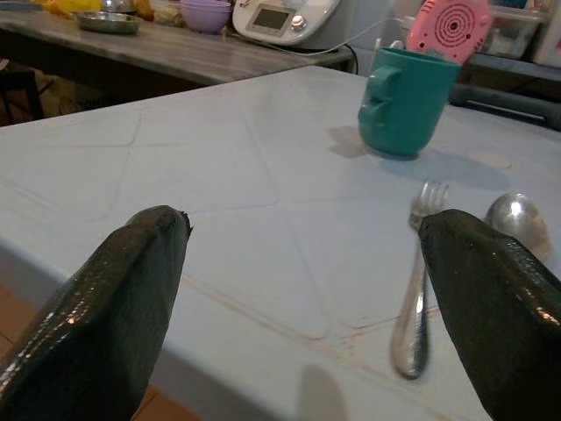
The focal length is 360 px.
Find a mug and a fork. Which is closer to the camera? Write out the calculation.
Mug: at (409, 83), depth ~ 30.2 cm
Fork: at (409, 338), depth ~ 15.7 cm
Depths: 15.7 < 30.2
Answer: fork
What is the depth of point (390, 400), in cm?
13.1
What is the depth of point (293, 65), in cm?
74.9
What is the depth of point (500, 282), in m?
0.067
